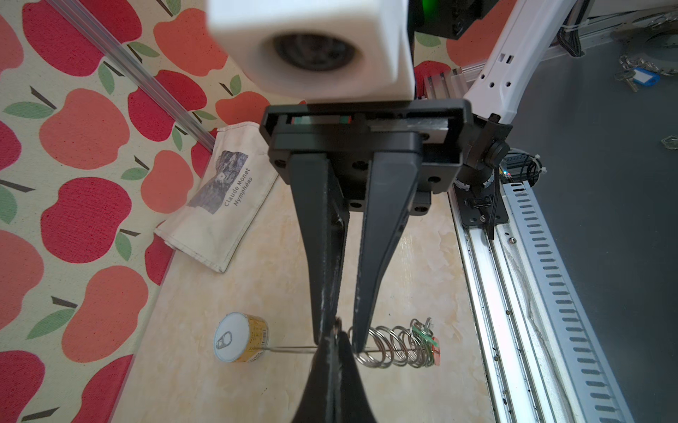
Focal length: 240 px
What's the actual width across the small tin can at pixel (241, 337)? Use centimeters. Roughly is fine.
Around 9 cm
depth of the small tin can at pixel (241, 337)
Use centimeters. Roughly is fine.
Around 41 cm
